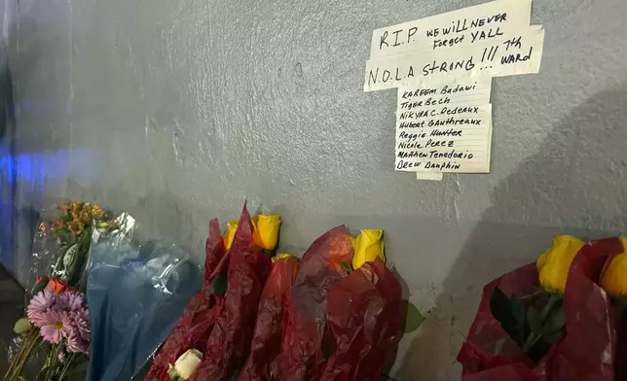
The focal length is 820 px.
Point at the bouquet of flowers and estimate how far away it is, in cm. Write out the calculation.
Position in the image: (60, 329)
Opposite edges: (60, 285), (62, 379)
Apparent size = √((62 − 60)² + (379 − 285)²) = 94 px
Physical size ≈ 16.9 cm
Distance = focal length × physical size / apparent size = 820 × 16.9 / 94 = 147.4 cm
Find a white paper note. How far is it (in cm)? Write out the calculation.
Position in the image: (460, 62)
Opposite edges: (364, 78), (541, 49)
Apparent size = √((541 − 364)² + (78 − 49)²) = 179 px
Physical size ≈ 21.5 cm
Distance = focal length × physical size / apparent size = 820 × 21.5 / 179 = 98.5 cm
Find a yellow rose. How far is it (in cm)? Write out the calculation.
Position in the image: (558, 261)
Opposite edges: (545, 288), (571, 235)
Apparent size = √((571 − 545)² + (288 − 235)²) = 59 px
Physical size ≈ 6.0 cm
Distance = focal length × physical size / apparent size = 820 × 6.0 / 59 = 83.4 cm
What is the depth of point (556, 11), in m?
0.91
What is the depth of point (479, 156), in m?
0.97
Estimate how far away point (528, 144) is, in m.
0.92
